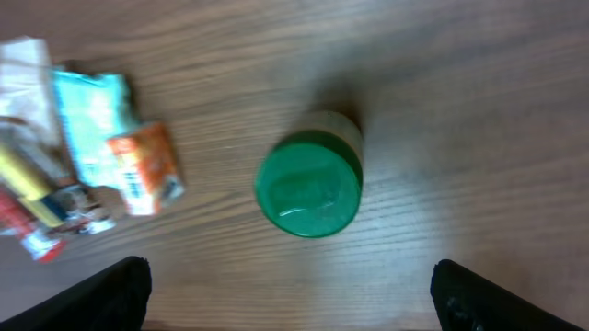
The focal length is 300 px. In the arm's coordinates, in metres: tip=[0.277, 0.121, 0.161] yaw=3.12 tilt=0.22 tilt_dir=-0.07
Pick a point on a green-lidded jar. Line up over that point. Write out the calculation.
Green-lidded jar: pixel (307, 187)
Spot straight below the gripper: (323, 172)
Error right in the picture ≈ -0.008 m
Error up in the picture ≈ -0.009 m
Picture right, in the arm's axes = (cos(yaw), sin(yaw)) = (cos(3.12), sin(3.12)) = (-1.000, 0.022)
Picture up, in the arm's axes = (-sin(yaw), cos(yaw)) = (-0.022, -1.000)
Move = error right × picture right + error up × picture up = -0.008 × (-1.000, 0.022) + (-0.009) × (-0.022, -1.000) = (0.008, 0.009) m
New position = tip + move = (0.277, 0.121) + (0.008, 0.009) = (0.285, 0.130) m
Length of the move = √(0.008² + 0.009²) = 0.012 m
Already lined up (within 0.02 m)? 0.012 < 0.02, so yes
